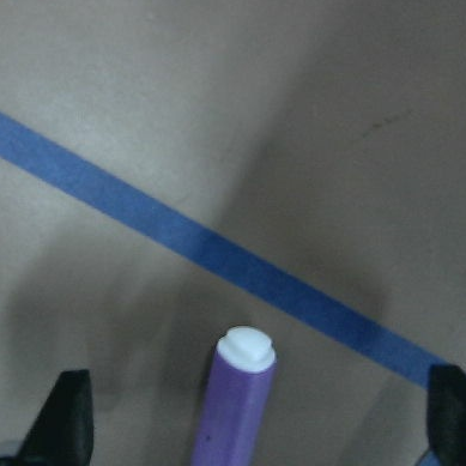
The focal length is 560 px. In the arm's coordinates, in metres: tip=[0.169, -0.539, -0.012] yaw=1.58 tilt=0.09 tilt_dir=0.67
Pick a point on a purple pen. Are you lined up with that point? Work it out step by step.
Purple pen: pixel (246, 357)
Where the gripper would land: (256, 379)
Error right in the picture: about -0.005 m
Error up in the picture: about 0.016 m
Picture right, in the arm's axes = (cos(yaw), sin(yaw)) = (cos(1.58), sin(1.58)) = (-0.009, 1.000)
Picture up, in the arm's axes = (-sin(yaw), cos(yaw)) = (-1.000, -0.009)
Move = error right * picture right + error up * picture up = -0.005 * (-0.009, 1.000) + 0.016 * (-1.000, -0.009) = (-0.016, -0.005) m
Goal = tip + move = (0.169, -0.539) + (-0.016, -0.005) = (0.153, -0.544) m
Distance to move = sqrt((-0.016)^2 + (-0.005)^2) = 0.017 m
Lined up (within 0.02 m)? 0.017 < 0.02, so yes
